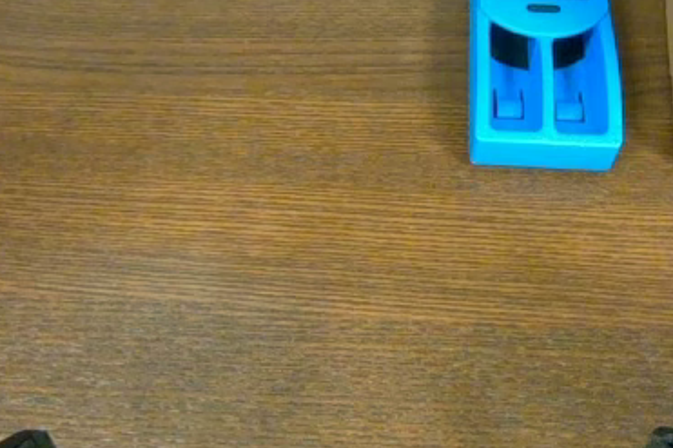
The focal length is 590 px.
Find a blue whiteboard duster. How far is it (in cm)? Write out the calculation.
Position in the image: (545, 58)
Edge pixels: (470, 46), (615, 46)
Size in pixels = 615 - 470 = 145 px
Actual size: about 5.5 cm
Distance = focal length * actual size / size in pixels = 590 * 5.5 / 145 = 22.4 cm
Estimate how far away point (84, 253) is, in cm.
21.9
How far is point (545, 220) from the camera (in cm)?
21.6
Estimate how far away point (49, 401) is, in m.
0.193
